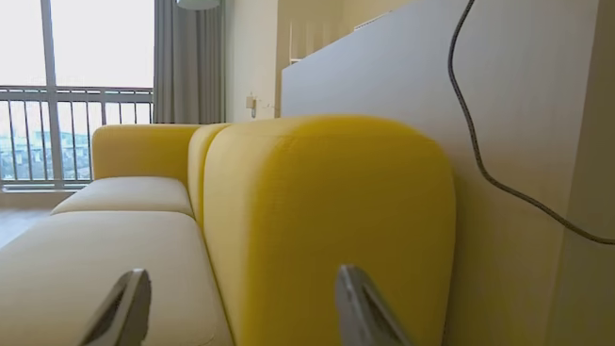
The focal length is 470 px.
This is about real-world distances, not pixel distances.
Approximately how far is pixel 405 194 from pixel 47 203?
3740mm

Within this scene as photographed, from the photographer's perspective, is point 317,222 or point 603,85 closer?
point 603,85

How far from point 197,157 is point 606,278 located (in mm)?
1528

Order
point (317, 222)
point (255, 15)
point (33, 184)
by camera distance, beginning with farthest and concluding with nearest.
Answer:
point (33, 184)
point (255, 15)
point (317, 222)

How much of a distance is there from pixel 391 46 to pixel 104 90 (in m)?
3.404

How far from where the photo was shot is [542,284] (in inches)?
22.75

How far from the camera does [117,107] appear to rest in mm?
3871

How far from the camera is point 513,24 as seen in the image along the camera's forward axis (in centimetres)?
65.9

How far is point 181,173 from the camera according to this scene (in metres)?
2.885

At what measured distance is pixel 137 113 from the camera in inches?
154.23

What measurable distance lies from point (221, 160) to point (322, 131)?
52.5cm

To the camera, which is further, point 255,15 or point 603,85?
point 255,15

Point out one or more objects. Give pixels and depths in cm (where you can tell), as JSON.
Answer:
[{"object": "pale panel", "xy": [574, 101], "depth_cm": 56.7}, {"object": "dark cable", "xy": [482, 170]}]

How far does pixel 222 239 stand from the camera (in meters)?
0.994

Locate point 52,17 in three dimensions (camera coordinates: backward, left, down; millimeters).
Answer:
(-3706, 2064, -1271)

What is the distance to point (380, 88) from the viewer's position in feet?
3.445

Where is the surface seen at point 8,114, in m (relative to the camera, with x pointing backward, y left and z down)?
(-3.650, 2.474, -0.509)

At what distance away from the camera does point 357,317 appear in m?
0.091
